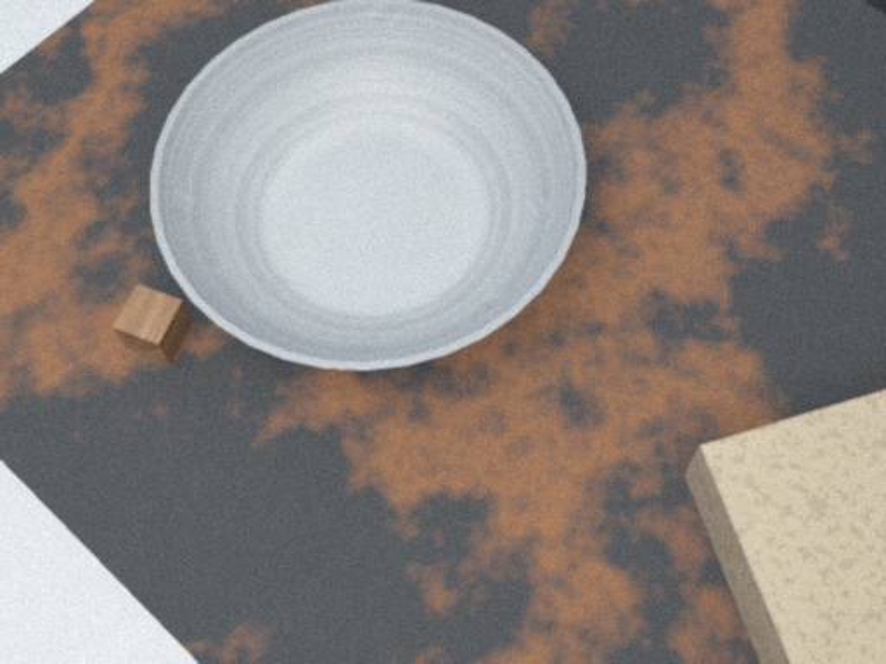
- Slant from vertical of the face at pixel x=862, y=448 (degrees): 90
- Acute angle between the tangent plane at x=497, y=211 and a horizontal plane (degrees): 29
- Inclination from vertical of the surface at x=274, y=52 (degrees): 35
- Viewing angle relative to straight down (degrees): 25
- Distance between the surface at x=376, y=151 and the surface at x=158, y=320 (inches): 4.5
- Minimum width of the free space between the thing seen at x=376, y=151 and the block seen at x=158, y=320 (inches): 0.4
